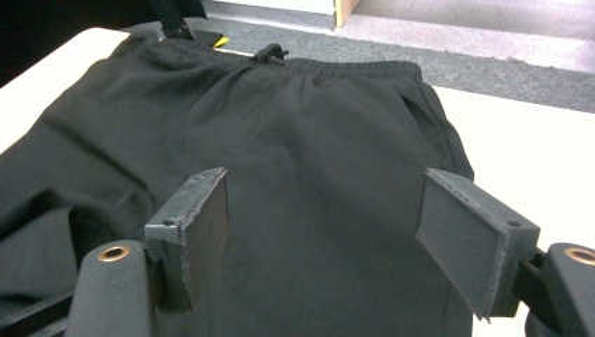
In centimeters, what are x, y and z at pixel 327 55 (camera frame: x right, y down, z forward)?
(13.4, -49.0, 132.7)

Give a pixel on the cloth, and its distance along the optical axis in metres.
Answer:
[302, 139], 0.264 metres

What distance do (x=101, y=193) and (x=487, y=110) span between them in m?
0.377

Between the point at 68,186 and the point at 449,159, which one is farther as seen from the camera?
the point at 68,186

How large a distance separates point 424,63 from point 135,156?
1181 mm

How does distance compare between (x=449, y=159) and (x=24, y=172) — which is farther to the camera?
(x=24, y=172)

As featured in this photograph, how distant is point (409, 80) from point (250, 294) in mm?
232

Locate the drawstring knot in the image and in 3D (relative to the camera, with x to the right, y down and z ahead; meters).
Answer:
(270, 51), at (-0.032, -0.140, 0.364)

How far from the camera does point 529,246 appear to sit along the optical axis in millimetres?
66

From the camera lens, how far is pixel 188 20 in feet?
5.381

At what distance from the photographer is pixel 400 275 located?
0.203m

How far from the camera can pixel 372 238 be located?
21.8cm

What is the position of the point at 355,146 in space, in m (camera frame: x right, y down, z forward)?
(0.048, -0.018, 0.252)

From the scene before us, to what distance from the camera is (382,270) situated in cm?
20.8

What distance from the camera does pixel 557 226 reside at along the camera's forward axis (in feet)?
0.714

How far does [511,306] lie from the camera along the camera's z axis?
7.1cm

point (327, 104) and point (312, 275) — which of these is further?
point (327, 104)

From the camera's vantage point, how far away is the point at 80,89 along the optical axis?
0.359m

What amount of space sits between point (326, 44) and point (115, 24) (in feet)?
3.013
